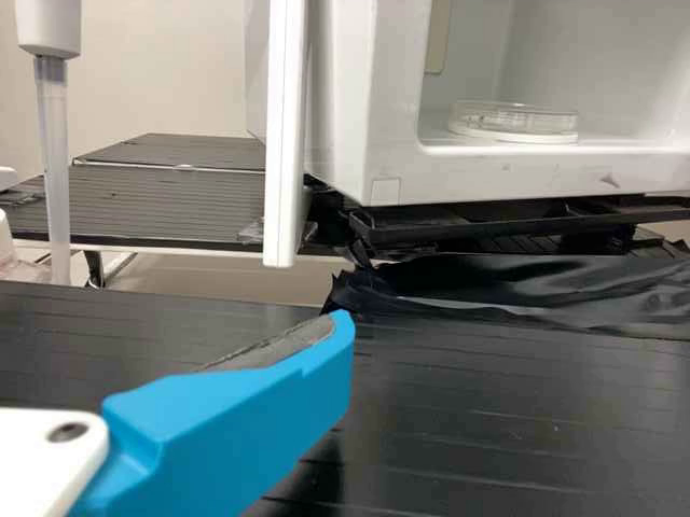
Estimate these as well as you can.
the spot at pixel (588,219) distance to camera: 37.4 cm
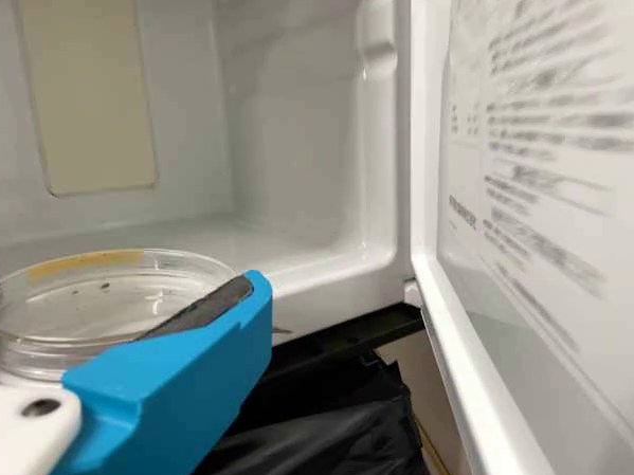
the spot at pixel (275,158) distance to camera: 49.5 cm
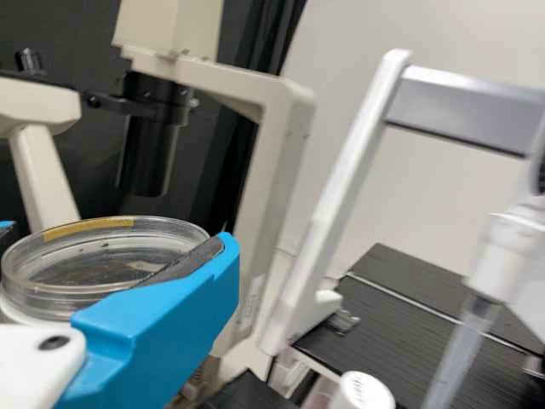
the microscope at (281,144) distance to camera: 28.2 cm
